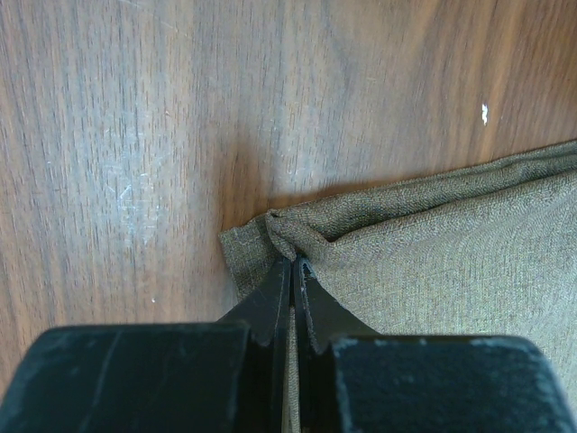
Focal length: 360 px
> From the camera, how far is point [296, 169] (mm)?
146 mm.
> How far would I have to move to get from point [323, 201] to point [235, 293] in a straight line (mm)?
57 mm.
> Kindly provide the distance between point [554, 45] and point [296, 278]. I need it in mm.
151 mm.
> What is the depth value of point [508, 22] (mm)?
145 mm.
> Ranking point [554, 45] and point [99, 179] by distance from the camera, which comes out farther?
Point [554, 45].
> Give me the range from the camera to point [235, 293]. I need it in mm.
160 mm.
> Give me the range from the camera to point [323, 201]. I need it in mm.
150 mm.
